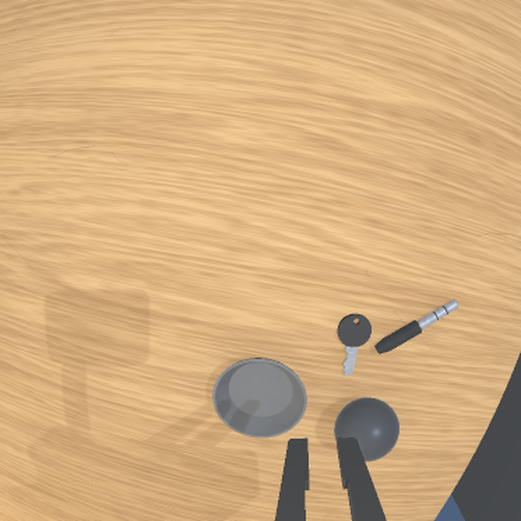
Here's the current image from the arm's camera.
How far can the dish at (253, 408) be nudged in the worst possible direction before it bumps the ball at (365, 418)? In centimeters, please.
2.1 centimetres

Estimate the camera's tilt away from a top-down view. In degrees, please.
10°

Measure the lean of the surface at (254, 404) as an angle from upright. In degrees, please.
90°

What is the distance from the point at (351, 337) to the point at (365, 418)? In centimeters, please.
5.1 centimetres

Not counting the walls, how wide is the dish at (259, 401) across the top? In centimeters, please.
5.5 centimetres

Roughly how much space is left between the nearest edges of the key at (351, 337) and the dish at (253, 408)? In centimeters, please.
2.9 centimetres

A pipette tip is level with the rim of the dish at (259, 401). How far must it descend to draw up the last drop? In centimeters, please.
1.3 centimetres

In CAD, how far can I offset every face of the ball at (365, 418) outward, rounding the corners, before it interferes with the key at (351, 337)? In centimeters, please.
1.6 centimetres

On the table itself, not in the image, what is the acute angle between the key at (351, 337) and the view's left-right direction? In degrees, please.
87°

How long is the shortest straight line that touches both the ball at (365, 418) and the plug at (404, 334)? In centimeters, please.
2.9 centimetres

